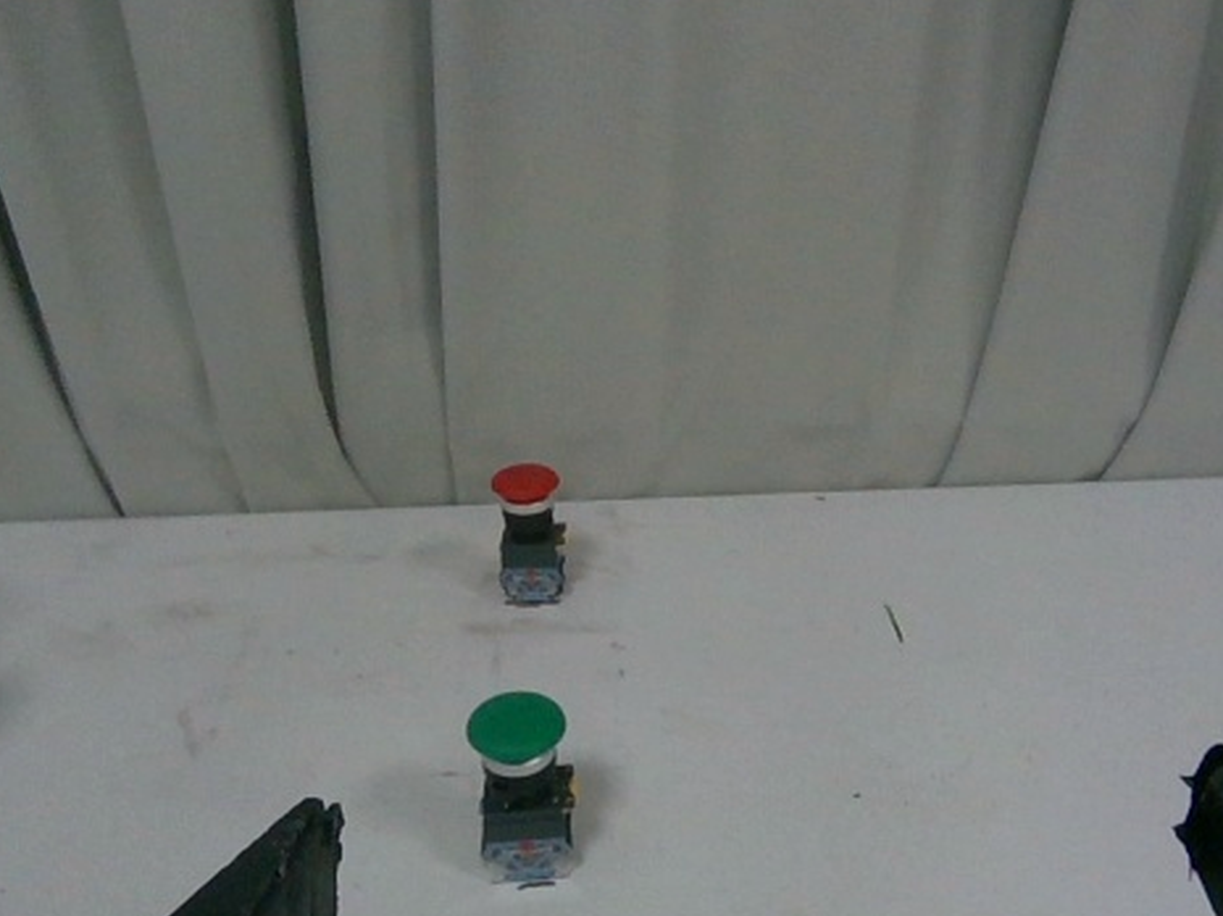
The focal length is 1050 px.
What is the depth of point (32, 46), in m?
0.531
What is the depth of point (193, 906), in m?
0.082
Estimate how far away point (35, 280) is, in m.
0.598
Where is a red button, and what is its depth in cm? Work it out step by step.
Location: (524, 483)
Edges: (493, 484), (558, 484)
Size in the image = 558 - 493 = 65 px
Physical size ≈ 3.7 cm
Depth = focal length * physical size / size in the image = 1050 * 3.7 / 65 = 59.8 cm
